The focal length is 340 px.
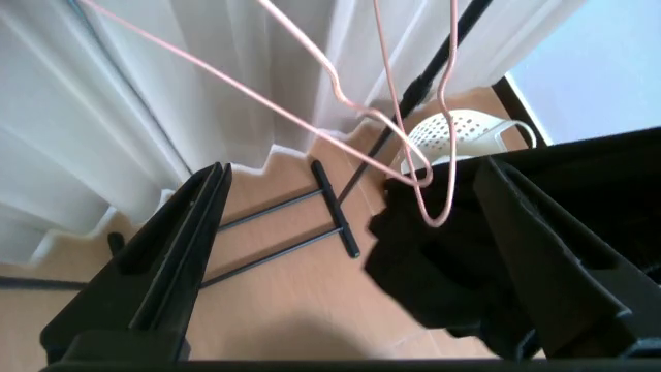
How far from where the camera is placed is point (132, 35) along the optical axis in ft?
1.678

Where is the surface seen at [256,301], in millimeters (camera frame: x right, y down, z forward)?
(-245, 398, 1158)

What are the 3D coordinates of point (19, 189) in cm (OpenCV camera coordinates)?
(-71.2, 1.0, 76.8)

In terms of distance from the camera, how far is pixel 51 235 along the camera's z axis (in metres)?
1.120

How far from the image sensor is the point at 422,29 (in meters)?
0.934

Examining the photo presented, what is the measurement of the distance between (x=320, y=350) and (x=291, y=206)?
20.35 inches

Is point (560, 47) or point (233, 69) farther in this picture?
point (560, 47)

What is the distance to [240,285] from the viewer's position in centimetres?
116.7

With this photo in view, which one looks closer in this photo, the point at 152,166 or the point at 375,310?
the point at 152,166

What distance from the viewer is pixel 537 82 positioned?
1.404 meters

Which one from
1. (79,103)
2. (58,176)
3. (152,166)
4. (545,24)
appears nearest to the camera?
(79,103)

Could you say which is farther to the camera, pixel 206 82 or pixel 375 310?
pixel 375 310

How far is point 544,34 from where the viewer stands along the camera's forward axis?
1.259 m

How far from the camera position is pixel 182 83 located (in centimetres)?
69.4

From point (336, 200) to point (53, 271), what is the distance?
97.9 centimetres

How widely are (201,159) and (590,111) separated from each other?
1.398 metres

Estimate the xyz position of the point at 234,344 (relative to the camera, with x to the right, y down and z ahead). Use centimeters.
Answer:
(-30.5, 52.3, 110.0)

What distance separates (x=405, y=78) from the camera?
1154 mm

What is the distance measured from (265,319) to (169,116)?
74.9 centimetres

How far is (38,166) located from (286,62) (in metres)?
0.613

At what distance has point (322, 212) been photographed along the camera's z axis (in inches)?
51.05

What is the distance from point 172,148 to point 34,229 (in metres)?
0.631

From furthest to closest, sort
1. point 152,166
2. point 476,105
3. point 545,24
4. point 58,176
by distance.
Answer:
point 476,105, point 545,24, point 152,166, point 58,176
